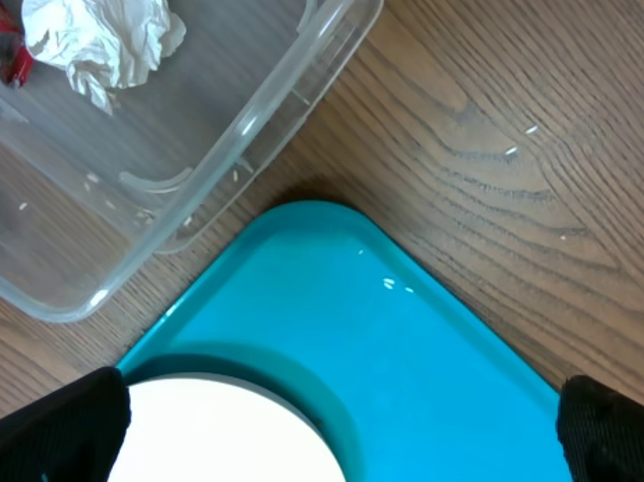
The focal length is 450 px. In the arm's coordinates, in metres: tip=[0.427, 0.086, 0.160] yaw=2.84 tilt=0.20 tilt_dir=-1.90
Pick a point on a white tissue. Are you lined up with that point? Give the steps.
White tissue: at (103, 29)
Spot straight below the gripper: (344, 221)
Offset right in the picture ≈ -0.101 m
Offset up in the picture ≈ 0.092 m
Picture right, in the arm's axes = (cos(yaw), sin(yaw)) = (cos(2.84), sin(2.84)) = (-0.955, 0.297)
Picture up, in the arm's axes = (-sin(yaw), cos(yaw)) = (-0.297, -0.955)
Move = offset right × picture right + offset up × picture up = -0.101 × (-0.955, 0.297) + 0.092 × (-0.297, -0.955) = (0.069, -0.118) m
Target = tip + move = (0.427, 0.086) + (0.069, -0.118) = (0.496, -0.032) m
Length of the move = √(0.069² + (-0.118)²) = 0.137 m
Lined up (within 0.02 m)? 0.137 ≥ 0.02, so no
